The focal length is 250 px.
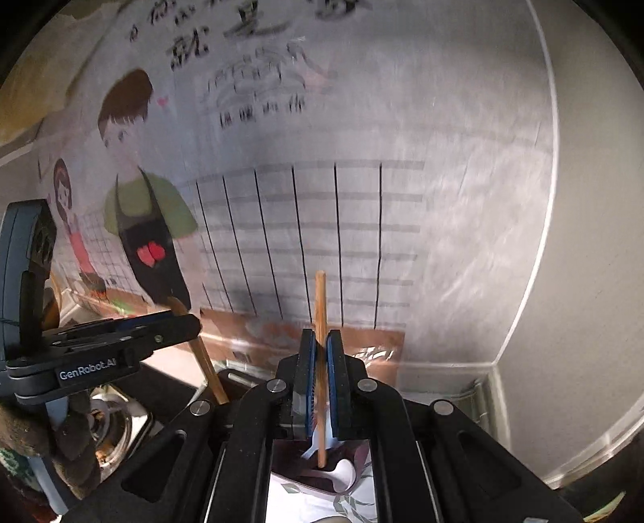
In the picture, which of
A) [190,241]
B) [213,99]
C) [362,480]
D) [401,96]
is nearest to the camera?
[401,96]

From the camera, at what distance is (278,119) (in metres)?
0.195

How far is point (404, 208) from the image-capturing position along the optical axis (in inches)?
8.38

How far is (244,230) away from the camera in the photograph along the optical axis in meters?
0.267

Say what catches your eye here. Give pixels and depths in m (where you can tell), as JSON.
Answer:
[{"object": "cartoon cook sticker", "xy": [149, 225], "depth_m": 0.304}, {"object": "wooden chopstick", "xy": [321, 306]}, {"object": "spoon handle", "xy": [205, 362]}, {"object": "holder", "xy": [289, 460], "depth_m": 0.197}]

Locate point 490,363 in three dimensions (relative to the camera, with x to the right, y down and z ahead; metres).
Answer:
(0.243, 0.128, 0.278)

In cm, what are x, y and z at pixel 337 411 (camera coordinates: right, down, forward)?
(0.5, 4.5, 7.2)

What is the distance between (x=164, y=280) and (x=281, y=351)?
0.744 ft

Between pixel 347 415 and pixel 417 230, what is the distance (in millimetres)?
192

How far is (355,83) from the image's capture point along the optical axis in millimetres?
164

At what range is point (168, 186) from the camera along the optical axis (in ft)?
0.855

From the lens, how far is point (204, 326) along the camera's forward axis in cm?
38.6

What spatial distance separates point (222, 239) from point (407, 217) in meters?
0.210

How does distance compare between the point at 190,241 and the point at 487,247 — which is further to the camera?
the point at 190,241

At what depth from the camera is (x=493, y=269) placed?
8.50 inches

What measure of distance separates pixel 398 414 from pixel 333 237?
200 millimetres

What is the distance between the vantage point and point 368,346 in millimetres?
310

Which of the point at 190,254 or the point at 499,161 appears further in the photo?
the point at 190,254
